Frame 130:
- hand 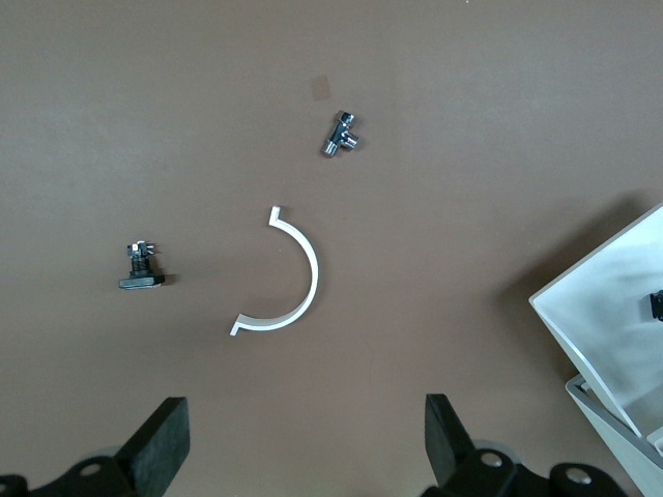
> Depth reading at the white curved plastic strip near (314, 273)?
Around 562 mm.
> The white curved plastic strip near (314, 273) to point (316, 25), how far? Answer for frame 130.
Roughly 324 mm.
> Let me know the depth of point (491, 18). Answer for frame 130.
It's roughly 509 mm from the lens.
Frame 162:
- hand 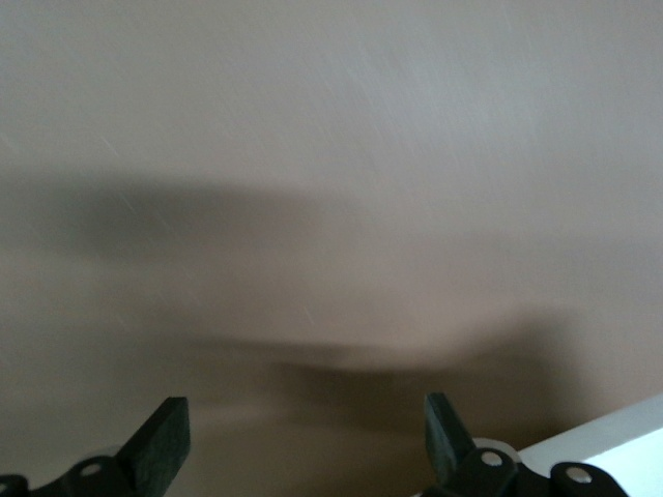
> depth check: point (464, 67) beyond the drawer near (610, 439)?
Yes.
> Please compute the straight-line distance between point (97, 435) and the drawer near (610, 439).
Close to 229 mm.
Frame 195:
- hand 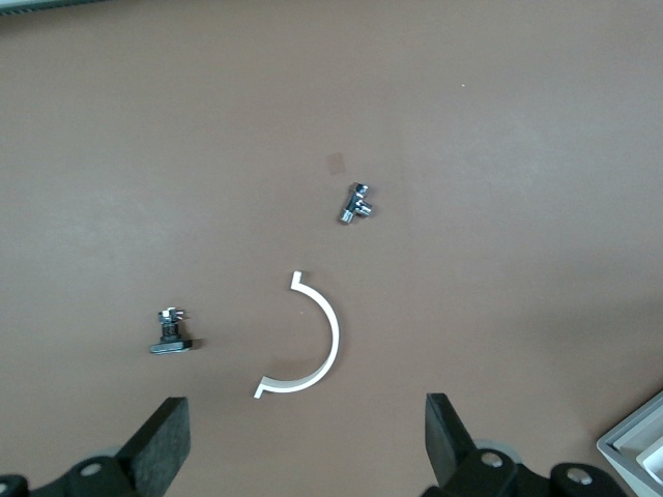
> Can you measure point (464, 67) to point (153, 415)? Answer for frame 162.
About 183 mm apart.
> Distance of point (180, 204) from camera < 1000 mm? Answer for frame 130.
Yes.
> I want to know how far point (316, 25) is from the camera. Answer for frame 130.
Approximately 507 mm.
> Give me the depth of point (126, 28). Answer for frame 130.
It's roughly 504 mm from the lens.
